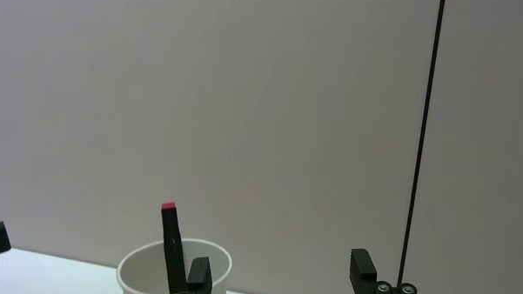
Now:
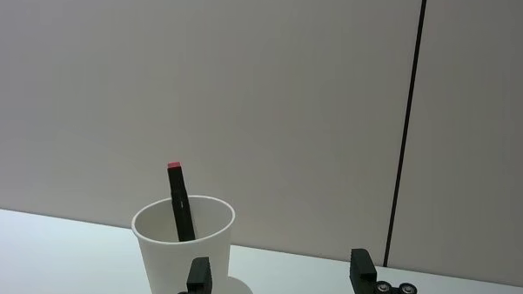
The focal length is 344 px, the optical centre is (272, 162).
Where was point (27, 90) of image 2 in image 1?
[20, 122]
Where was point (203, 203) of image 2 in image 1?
[197, 248]
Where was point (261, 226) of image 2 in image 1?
[259, 272]
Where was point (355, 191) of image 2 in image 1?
[361, 237]
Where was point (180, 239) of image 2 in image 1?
[170, 288]
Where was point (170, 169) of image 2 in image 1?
[163, 209]
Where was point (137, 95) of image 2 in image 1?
[134, 130]
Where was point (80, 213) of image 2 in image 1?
[65, 253]
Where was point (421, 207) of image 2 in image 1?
[432, 255]
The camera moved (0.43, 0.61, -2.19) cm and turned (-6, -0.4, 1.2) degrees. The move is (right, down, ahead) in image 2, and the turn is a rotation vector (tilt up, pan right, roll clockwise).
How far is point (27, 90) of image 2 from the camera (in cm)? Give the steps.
In image 1: (20, 122)
Lens distortion: small
With the camera's turn undone = (20, 122) rotated by (6, 0.4, -1.2) degrees = (18, 91)
Shift in x = 18 - 27 = -9 px, too small to triangulate
Depth ≈ 46.1 cm
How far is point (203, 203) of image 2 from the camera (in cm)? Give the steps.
In image 1: (197, 248)
Lens distortion: small
With the camera's turn undone = (197, 248) rotated by (6, 0.4, -1.2) degrees = (202, 212)
Shift in y = 212 - 203 = 9 px, too small to triangulate
Depth ≈ 34.3 cm
